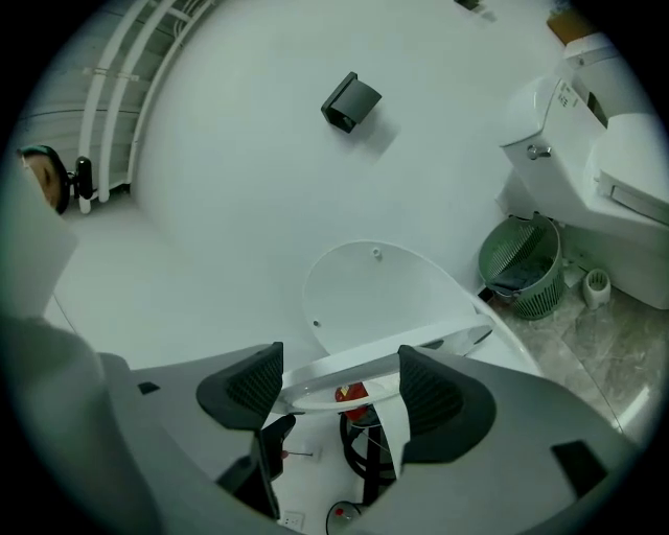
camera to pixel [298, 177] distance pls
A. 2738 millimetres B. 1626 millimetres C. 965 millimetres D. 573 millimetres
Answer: D
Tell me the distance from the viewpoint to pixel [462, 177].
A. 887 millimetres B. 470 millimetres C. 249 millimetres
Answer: B
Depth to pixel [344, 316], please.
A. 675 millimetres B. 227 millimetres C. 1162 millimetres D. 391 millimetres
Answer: D
